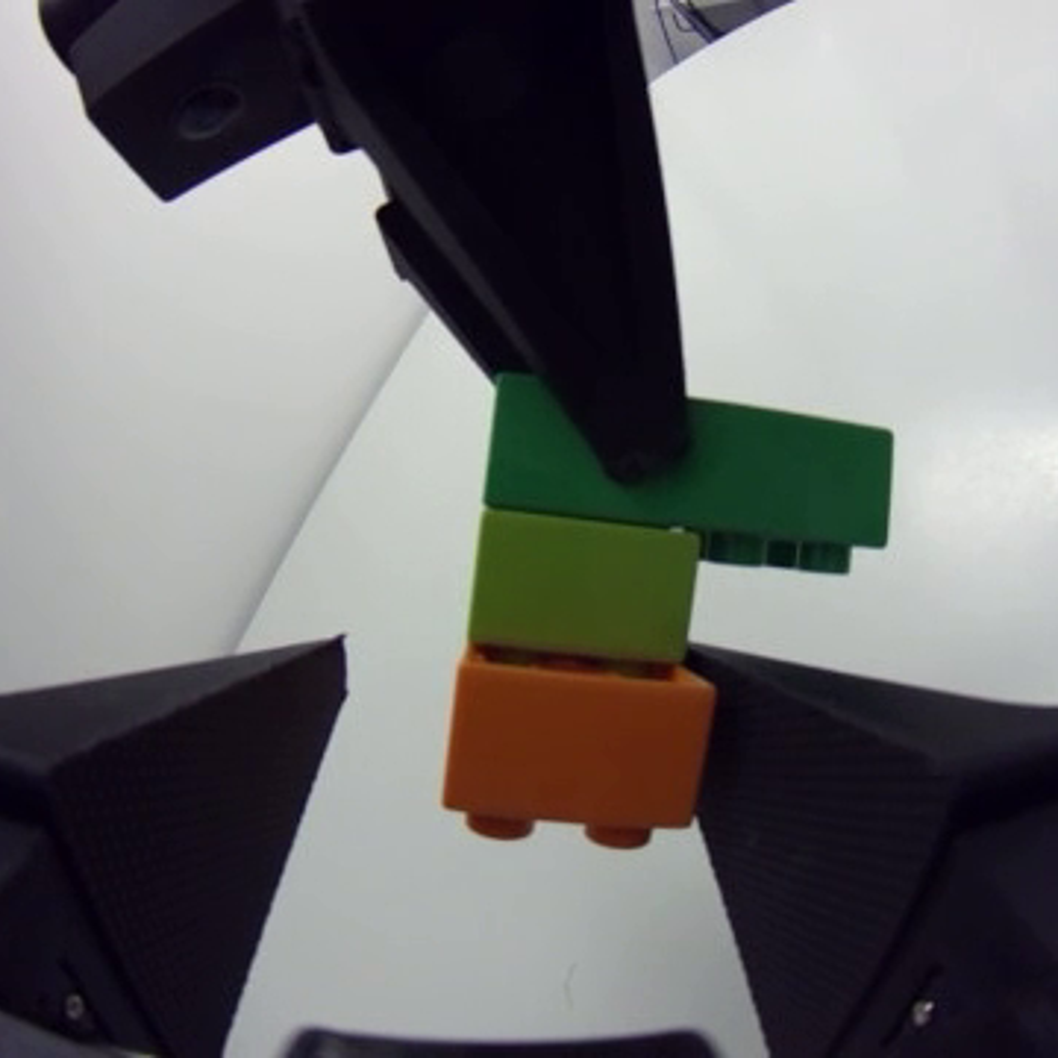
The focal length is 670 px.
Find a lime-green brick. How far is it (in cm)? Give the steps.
Position in the image: (580, 583)
Edges: (477, 576), (690, 599)
Apparent span = sqrt((690 - 477)**2 + (599 - 576)**2) = 214 px
Actual span ~ 2.9 cm
Distance = focal length * actual span / apparent span = 670 * 2.9 / 214 = 9.1 cm
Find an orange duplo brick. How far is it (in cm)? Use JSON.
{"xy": [574, 745], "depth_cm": 7.6}
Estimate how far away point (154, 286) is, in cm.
65.6
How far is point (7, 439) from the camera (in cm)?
54.4
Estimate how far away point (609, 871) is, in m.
0.240
